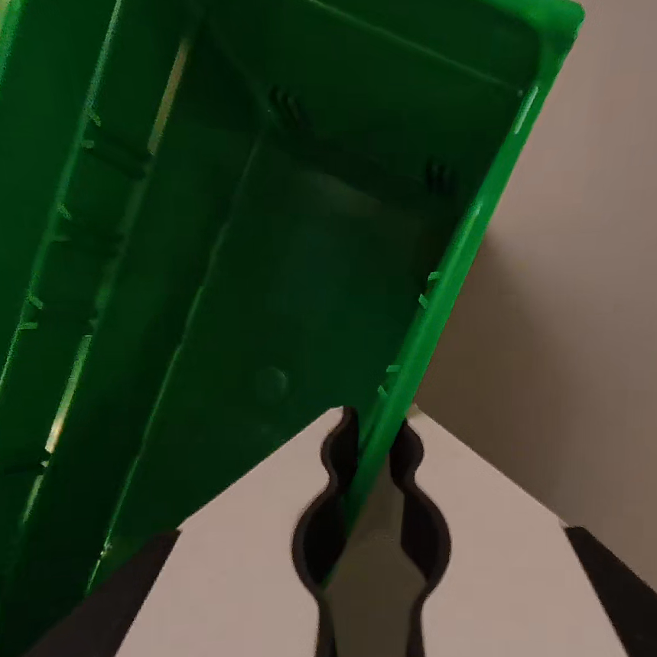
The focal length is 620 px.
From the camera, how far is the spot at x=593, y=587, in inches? It's roughly 3.0 in from the lens.
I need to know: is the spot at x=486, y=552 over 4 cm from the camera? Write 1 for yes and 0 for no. 1
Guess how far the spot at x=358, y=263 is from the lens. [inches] Somewhere near 8.8 in.
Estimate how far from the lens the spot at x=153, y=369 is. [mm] Around 225 mm.
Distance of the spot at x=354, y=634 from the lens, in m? It's about 0.216 m away.
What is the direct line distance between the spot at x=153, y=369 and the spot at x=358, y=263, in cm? Approximately 8.1 cm.
